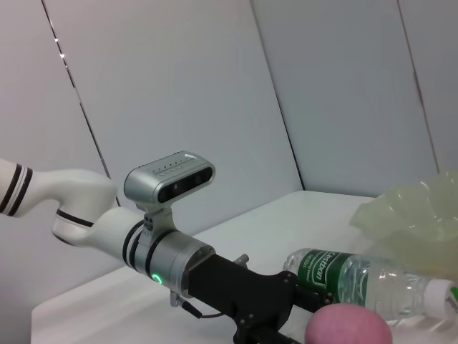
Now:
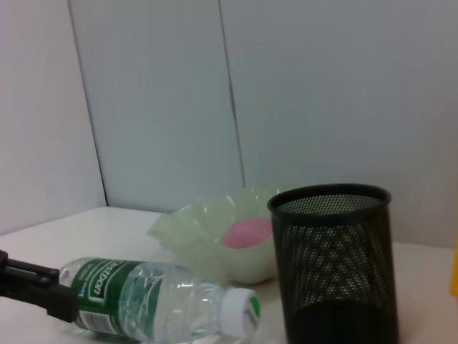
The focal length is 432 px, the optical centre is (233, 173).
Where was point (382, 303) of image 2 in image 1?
out of view
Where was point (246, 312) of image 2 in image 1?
[448, 299]
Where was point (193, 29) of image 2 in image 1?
[370, 25]
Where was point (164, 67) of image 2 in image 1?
[345, 62]
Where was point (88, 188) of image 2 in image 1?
[286, 174]
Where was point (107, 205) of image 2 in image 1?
[303, 188]
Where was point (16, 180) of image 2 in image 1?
[231, 175]
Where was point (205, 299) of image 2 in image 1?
[409, 287]
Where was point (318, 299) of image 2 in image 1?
out of view
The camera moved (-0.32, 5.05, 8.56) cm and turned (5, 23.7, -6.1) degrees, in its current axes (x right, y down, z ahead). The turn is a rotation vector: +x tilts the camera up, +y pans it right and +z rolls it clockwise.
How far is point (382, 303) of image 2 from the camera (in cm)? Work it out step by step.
In image 1: out of view, so can't triangulate
Depth ≈ 27.5 cm
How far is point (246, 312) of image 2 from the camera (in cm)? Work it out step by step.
In image 1: (448, 299)
Lens distortion: small
With the camera's turn undone = (448, 299) rotated by (-5, -23.7, 6.1) degrees = (242, 338)
Parallax in y = 338 − 312 = 26 px
Pixels from centre = 338 − 173 = 165 px
Depth = (focal length × move down − pixels from centre × move ahead) ÷ parallax = (432 × 5.05 − 165 × 8.56) ÷ 26 = (2181.6 − 1412.4) ÷ 26 = 769.2 ÷ 26 = 29.6 cm
